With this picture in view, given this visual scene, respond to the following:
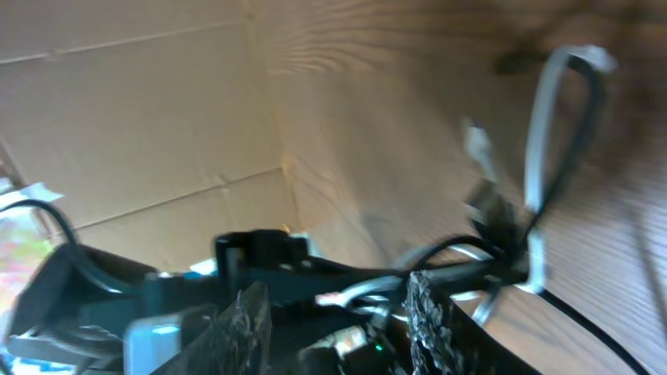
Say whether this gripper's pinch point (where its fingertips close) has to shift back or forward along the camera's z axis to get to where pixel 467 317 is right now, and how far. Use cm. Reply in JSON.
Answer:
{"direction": "back", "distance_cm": 2.5}

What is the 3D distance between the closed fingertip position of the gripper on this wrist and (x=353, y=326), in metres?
0.099

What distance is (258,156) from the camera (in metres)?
0.910

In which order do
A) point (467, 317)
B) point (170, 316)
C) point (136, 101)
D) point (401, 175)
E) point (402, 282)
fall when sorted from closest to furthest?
point (467, 317) < point (170, 316) < point (402, 282) < point (401, 175) < point (136, 101)

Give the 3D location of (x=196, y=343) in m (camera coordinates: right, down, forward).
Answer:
(-0.025, 0.030, 0.063)

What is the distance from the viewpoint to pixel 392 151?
13.86 inches

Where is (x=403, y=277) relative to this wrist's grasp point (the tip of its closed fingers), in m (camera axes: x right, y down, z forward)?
(0.039, 0.014, 0.084)

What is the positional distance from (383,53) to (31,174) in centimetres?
83.9

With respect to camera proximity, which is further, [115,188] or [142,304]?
[115,188]

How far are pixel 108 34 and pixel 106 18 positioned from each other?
0.107 feet

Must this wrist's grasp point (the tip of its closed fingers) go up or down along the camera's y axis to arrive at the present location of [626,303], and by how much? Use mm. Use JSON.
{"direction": "down", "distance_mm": 25}

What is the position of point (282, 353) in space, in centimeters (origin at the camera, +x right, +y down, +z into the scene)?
(-2.5, 8.9, 17.9)

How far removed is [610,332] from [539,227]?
65mm

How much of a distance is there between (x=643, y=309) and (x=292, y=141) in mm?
680

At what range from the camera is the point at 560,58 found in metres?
0.164

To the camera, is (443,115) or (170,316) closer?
(170,316)

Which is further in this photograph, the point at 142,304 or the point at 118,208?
the point at 118,208

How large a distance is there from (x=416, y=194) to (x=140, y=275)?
0.244 m

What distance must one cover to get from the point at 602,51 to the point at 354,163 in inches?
12.85

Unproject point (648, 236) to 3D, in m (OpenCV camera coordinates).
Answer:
(0.144, 0.023, 0.152)

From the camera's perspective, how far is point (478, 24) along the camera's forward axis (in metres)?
0.202

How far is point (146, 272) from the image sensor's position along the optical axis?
231 mm

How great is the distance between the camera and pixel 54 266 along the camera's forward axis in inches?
8.04

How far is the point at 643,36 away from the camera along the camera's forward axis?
0.132 m

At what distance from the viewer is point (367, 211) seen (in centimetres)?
47.4

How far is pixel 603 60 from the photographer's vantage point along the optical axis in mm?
147

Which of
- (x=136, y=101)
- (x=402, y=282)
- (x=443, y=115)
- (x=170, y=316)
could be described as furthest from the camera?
(x=136, y=101)
